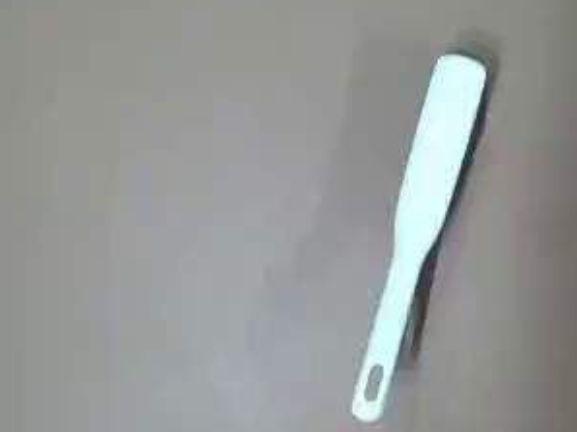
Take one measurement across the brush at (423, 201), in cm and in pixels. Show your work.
Physical size ≈ 27.8 cm
Edges: (362, 419), (465, 55)
Apparent size = sqrt((465 - 362)^2 + (419 - 55)^2) = 378 px
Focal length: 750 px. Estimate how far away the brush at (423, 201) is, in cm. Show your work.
Depth = focal length * physical size / apparent size = 750 * 27.8 / 378 = 55.2 cm
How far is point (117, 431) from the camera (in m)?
0.65
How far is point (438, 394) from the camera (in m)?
0.63
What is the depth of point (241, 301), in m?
0.62
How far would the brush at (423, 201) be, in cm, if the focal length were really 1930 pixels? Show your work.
Depth = focal length * physical size / apparent size = 1930 * 27.8 / 378 = 141.9 cm
